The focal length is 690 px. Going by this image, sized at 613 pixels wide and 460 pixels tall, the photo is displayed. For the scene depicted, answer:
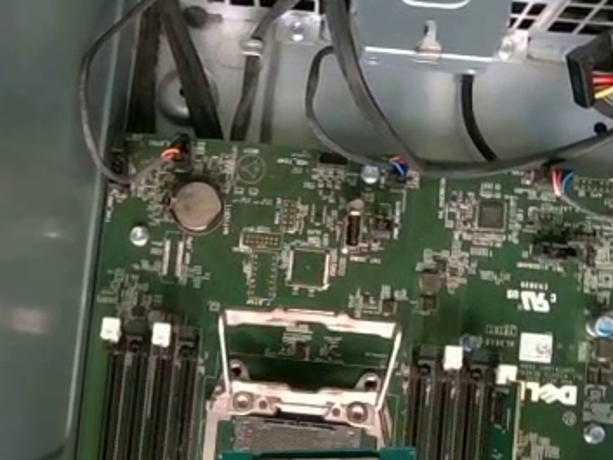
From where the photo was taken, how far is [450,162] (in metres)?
0.288

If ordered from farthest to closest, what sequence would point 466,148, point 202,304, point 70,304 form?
point 466,148
point 202,304
point 70,304

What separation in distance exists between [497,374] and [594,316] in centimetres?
5.2

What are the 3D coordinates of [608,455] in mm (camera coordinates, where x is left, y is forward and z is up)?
(-123, 277, -92)

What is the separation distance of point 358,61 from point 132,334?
14.1 cm

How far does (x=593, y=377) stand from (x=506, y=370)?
0.045m

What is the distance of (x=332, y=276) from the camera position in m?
0.287

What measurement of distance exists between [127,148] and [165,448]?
12.7 centimetres

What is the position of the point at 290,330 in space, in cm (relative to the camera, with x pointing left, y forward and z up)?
(0.7, 28.3, -4.2)

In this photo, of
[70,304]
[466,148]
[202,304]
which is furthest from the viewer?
[466,148]

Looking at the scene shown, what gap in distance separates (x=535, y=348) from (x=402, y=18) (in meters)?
0.146

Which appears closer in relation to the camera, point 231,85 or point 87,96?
point 87,96

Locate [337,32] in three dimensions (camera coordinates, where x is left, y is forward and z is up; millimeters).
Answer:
(-10, 226, 63)

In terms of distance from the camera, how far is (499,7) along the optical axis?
0.716 feet

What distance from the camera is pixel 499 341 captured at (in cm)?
28.4

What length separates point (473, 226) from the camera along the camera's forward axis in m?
0.291

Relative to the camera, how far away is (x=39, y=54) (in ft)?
0.723

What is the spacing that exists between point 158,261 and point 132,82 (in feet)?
0.278

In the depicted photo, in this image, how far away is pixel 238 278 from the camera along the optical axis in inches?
11.27

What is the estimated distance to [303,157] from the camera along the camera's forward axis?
29.5 centimetres

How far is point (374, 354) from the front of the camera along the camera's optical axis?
282mm

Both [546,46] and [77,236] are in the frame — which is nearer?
[77,236]

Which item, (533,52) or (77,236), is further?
(533,52)
